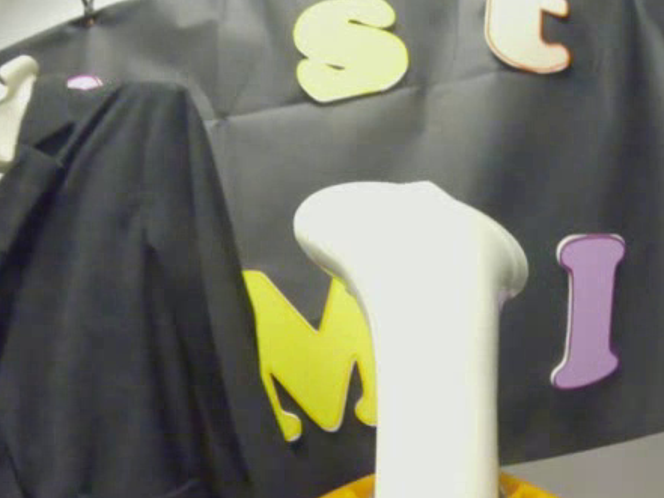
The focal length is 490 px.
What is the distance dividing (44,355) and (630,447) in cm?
57.9

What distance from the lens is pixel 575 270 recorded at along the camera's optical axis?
0.689m

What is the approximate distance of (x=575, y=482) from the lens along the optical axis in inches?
14.99

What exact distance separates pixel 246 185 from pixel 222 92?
0.700ft

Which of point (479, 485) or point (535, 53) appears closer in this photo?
point (479, 485)

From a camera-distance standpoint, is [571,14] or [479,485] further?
[571,14]

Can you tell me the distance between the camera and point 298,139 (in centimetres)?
75.0

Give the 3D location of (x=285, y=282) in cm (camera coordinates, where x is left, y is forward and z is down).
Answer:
(7.0, 72.1, 5.5)

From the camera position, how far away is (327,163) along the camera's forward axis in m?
0.744

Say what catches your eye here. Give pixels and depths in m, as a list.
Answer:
- white garment steamer (429,443): 0.110 m
- black jacket (98,367): 0.311 m

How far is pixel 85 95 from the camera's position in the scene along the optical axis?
39.3 cm

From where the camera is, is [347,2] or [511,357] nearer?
[511,357]

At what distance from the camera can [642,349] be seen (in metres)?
0.665

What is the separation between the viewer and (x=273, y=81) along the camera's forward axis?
0.781m

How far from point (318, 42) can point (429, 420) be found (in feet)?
2.671

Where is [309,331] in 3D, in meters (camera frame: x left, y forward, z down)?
(0.036, 0.710, 0.139)

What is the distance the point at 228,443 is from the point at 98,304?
148mm

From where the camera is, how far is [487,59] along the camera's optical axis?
0.736m
